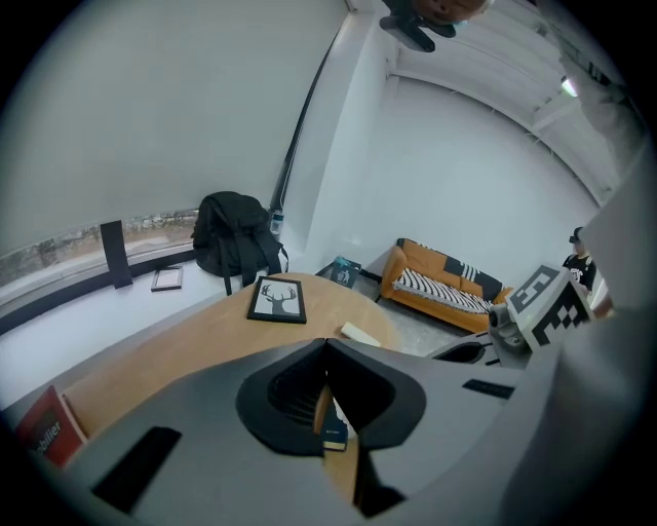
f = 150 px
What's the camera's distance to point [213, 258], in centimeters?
About 49.2 cm.
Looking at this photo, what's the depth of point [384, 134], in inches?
About 55.1 in.
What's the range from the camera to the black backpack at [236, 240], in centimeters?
About 55.7 cm.
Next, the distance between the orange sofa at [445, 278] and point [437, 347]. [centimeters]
About 73.7 cm.
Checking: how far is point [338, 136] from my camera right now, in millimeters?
About 790 mm.
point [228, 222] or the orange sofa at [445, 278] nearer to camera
Point [228, 222].
